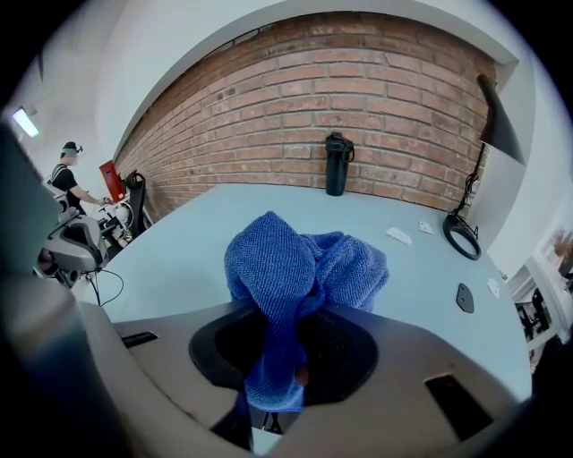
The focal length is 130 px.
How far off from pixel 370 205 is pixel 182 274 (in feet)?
1.86

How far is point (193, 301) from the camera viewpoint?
19.7 centimetres

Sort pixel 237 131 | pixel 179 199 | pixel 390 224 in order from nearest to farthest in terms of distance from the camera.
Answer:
pixel 390 224 < pixel 237 131 < pixel 179 199

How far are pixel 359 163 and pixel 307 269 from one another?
50.0 cm

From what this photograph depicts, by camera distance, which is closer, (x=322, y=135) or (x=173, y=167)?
(x=322, y=135)

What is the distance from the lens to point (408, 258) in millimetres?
231

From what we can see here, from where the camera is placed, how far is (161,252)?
302mm

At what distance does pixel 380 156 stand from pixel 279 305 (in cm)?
54.6

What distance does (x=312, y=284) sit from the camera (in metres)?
0.09

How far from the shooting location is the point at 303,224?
0.35 metres

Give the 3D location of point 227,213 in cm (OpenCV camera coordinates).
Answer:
(-19.7, -5.0, 43.6)

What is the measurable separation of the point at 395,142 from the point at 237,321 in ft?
1.94

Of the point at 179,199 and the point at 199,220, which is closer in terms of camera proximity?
the point at 199,220

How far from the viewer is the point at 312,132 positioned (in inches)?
17.04

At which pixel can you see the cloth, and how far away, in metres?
[300, 273], 0.093 metres

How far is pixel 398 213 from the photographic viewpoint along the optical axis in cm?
36.5

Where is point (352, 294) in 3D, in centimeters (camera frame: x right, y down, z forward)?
(4.9, 5.0, 8.9)

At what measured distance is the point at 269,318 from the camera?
8.3 centimetres
